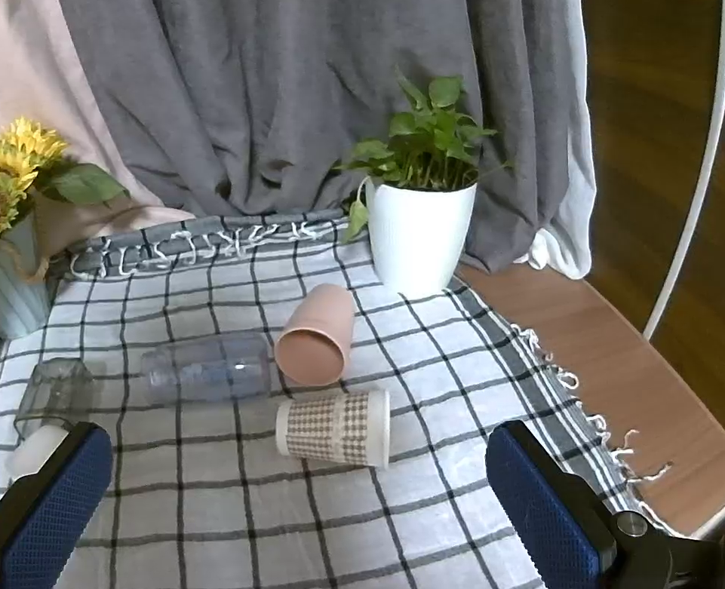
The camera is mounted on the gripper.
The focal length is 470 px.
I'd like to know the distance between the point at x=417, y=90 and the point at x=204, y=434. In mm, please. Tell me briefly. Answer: 457 mm
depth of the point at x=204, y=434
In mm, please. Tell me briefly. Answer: Close to 410 mm.
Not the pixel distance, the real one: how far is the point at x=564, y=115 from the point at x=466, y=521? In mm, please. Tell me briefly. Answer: About 493 mm apart.
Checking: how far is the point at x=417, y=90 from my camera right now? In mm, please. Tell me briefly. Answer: 529 mm or so.
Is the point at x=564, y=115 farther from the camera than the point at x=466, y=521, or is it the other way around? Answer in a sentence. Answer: The more distant is the point at x=564, y=115.
